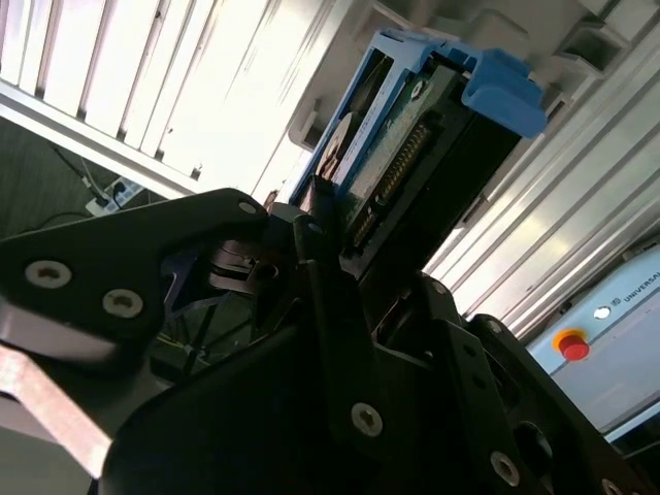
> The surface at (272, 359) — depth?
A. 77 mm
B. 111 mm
A
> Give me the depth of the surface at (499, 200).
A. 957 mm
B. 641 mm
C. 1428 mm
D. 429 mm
D
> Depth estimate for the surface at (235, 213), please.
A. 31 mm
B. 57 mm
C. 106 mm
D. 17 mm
C
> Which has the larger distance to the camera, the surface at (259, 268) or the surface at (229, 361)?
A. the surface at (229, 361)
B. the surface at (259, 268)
B
